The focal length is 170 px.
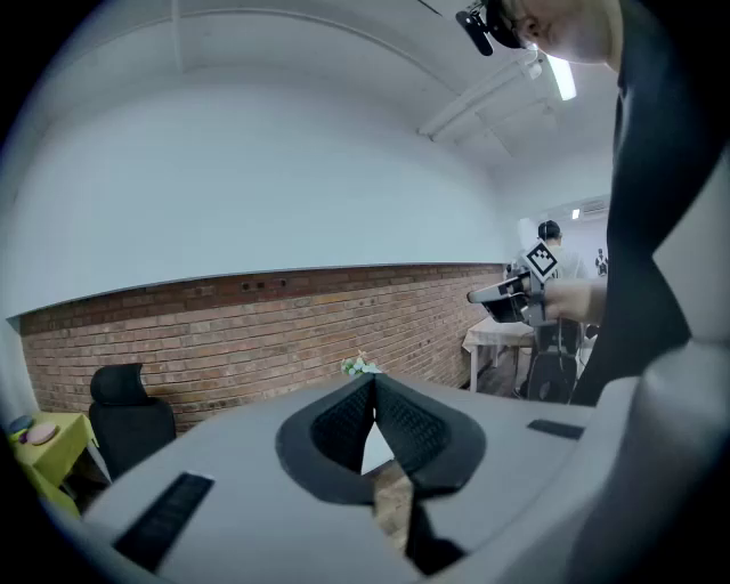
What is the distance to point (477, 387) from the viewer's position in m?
1.67

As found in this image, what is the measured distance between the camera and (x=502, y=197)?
2191mm

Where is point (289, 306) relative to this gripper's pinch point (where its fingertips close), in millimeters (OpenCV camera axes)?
(-434, 29, 776)

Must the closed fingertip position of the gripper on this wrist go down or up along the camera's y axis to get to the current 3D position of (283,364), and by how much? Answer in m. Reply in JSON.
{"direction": "down", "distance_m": 0.348}

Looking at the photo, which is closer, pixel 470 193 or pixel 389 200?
pixel 389 200

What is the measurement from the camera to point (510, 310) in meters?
0.30

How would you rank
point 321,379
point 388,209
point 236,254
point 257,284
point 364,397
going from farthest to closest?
point 388,209
point 321,379
point 257,284
point 236,254
point 364,397

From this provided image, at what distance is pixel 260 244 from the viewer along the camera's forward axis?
70.1cm

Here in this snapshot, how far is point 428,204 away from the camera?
50.74 inches

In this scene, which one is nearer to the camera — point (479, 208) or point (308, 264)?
point (308, 264)

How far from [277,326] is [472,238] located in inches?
76.17

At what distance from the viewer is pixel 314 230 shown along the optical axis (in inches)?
32.63

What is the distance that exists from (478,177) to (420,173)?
1451 mm

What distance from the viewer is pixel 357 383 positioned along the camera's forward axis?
9.4 cm

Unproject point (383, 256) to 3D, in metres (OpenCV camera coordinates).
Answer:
(0.099, -0.215, 1.035)

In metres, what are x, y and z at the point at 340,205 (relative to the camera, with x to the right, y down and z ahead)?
(-0.152, -0.481, 0.905)

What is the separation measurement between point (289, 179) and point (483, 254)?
199.6 centimetres

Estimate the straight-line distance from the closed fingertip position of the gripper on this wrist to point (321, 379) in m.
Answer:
0.99

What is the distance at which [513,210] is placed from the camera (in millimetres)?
2112

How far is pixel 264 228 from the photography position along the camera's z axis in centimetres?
70.7

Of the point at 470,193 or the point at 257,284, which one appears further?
the point at 470,193

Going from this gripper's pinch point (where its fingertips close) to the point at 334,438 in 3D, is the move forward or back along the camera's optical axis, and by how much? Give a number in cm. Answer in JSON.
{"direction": "back", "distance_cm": 4.2}

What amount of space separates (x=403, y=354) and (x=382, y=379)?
4.115ft

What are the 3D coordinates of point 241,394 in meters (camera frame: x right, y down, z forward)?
(-0.672, 0.549, 0.714)

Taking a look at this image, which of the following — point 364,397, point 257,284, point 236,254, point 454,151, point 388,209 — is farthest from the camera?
point 454,151

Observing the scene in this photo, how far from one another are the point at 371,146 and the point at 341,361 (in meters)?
1.50

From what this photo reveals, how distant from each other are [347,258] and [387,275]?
1.299ft
